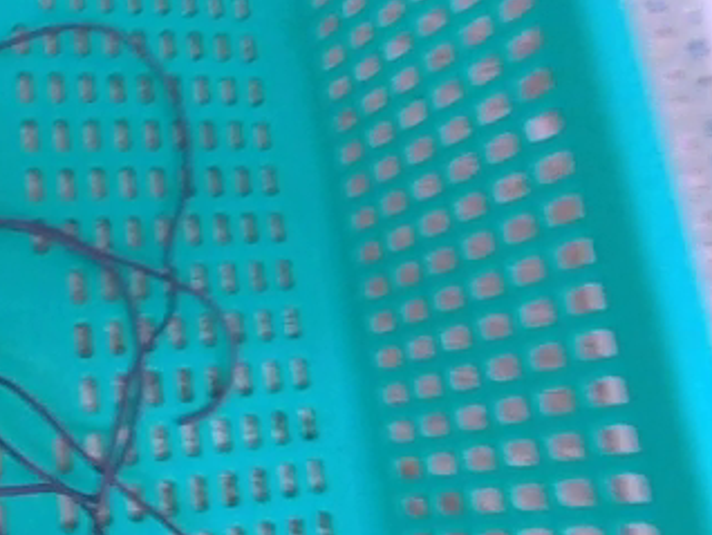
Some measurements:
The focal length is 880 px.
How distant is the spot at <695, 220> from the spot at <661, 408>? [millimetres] 60 mm
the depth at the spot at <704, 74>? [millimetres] 224 mm
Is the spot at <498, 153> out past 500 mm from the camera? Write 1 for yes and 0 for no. 0
